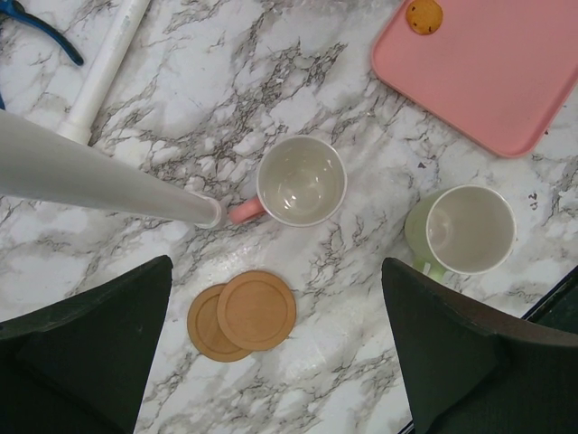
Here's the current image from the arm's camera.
In this image, the depth of the point at (170, 86) is roughly 0.42 m.
When the point at (461, 187) and the point at (178, 73) are compared by camera distance, the farther is the point at (178, 73).
The range offset of the point at (526, 309) beyond the point at (500, 235) is 0.08 m.
